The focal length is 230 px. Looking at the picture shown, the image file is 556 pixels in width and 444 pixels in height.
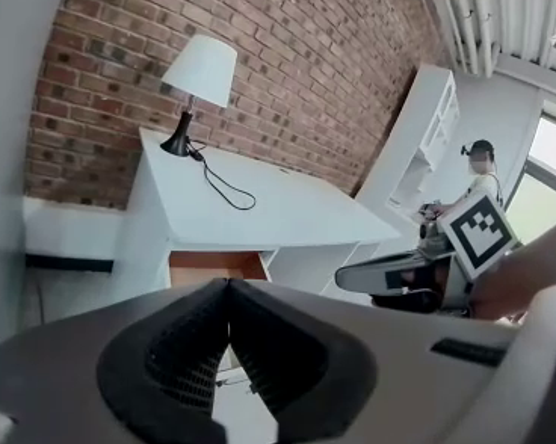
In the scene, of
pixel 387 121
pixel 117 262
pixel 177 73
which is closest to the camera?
pixel 177 73

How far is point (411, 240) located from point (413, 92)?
1126 millimetres

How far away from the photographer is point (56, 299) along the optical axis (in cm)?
68.5

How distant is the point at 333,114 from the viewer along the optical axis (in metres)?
1.289

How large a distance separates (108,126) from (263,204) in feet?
2.042

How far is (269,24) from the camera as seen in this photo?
2.403ft

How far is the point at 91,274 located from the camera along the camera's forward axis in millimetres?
873

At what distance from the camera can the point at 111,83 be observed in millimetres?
532

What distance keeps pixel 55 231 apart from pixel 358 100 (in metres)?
1.820

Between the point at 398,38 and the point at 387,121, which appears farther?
the point at 387,121

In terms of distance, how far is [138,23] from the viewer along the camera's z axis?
0.460m

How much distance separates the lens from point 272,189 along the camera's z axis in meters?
0.841

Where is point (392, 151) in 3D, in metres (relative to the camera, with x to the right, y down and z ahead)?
(0.916, -0.510, 1.725)

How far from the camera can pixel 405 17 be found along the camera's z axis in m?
1.192

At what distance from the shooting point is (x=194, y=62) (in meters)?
0.479

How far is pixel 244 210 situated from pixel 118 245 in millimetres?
664

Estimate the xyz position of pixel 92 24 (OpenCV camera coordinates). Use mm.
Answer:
(-548, -589, 377)

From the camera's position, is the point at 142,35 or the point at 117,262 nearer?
the point at 142,35

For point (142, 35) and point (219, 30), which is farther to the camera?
point (219, 30)

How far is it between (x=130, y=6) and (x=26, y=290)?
1.178 metres

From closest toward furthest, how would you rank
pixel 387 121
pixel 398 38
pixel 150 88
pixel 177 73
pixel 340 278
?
pixel 340 278 → pixel 177 73 → pixel 150 88 → pixel 398 38 → pixel 387 121

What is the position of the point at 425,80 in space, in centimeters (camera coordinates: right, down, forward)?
(122.7, -101.7, 150.3)

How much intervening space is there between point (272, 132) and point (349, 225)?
57.9 cm
